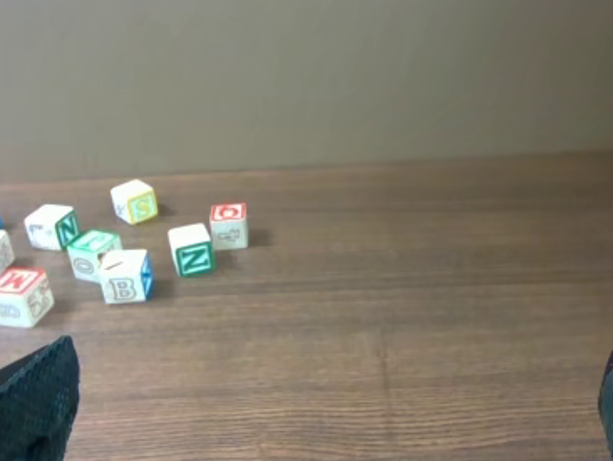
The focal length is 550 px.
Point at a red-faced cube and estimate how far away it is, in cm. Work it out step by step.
Location: (19, 295)
Opposite edges: (9, 268), (29, 327)
Apparent size = sqrt((29 - 9)^2 + (327 - 268)^2) = 62 px
Real size: about 4.6 cm
Depth = focal length * real size / apparent size = 550 * 4.6 / 62 = 40.8 cm
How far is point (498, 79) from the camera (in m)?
0.61
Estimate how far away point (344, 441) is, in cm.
30.0
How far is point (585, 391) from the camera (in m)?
0.33
